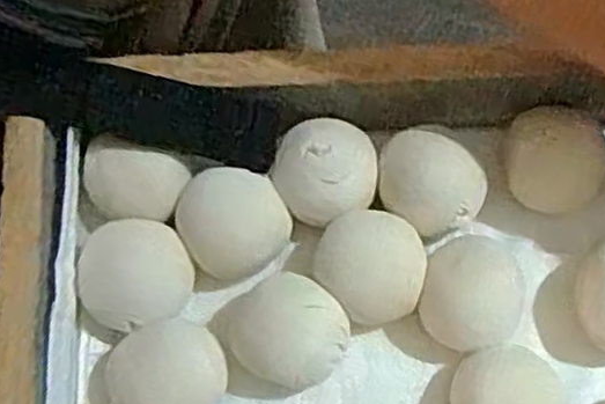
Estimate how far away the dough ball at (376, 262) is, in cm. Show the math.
Edge pixels: (369, 209), (369, 330)
True size ≈ 6.2 cm
Size in pixels = 330 − 209 = 121 px
Focal length ≈ 780 px
Depth = focal length × true size ÷ size in pixels = 780 × 6.2 ÷ 121 = 40.0 cm
